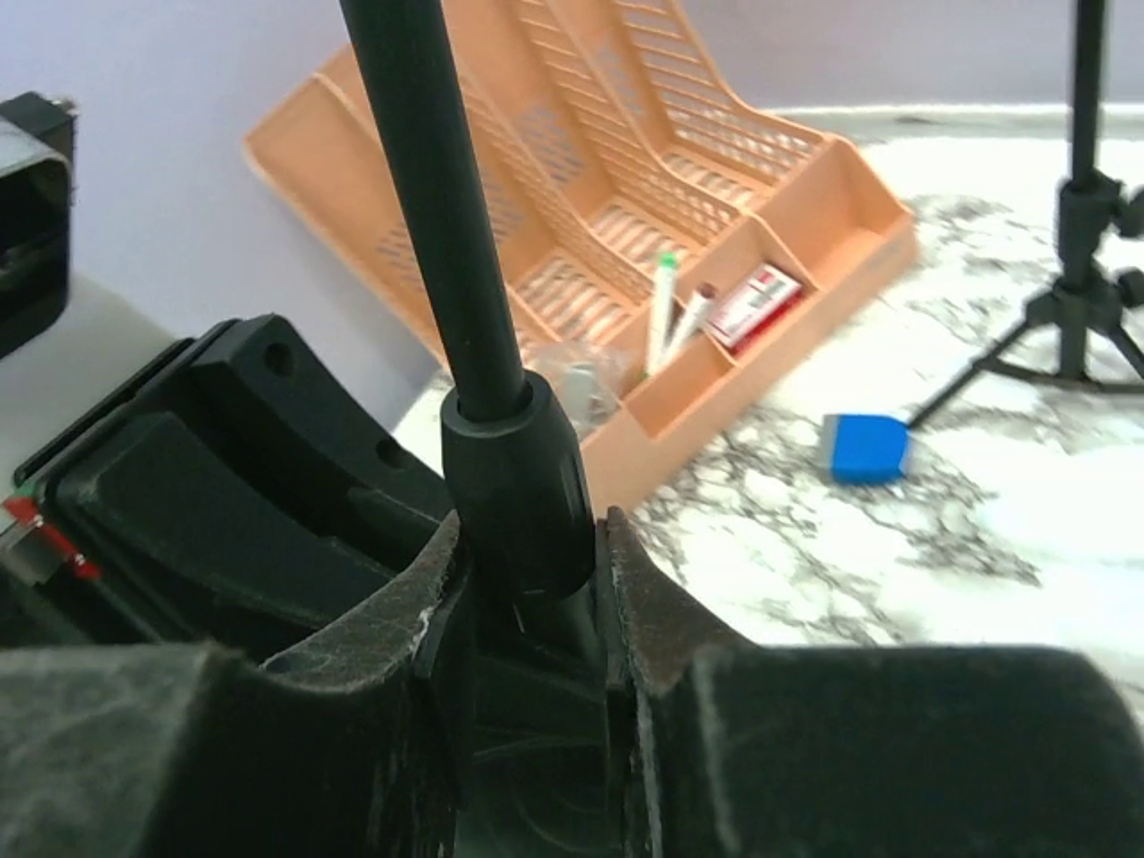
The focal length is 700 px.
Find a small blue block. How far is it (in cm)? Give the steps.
Position in the image: (864, 447)
Opposite edges: (819, 450), (908, 450)
Apparent size = 908 − 819 = 89 px
Actual size ≈ 5.2 cm
Distance from the camera = focal length × actual size / apparent size = 700 × 5.2 / 89 = 40.9 cm
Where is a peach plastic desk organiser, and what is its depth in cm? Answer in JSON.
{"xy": [605, 179], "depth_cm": 71.1}
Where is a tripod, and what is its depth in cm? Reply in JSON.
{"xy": [1082, 302], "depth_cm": 34.0}
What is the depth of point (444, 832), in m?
0.088
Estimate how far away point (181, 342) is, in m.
0.159
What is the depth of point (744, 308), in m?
0.515
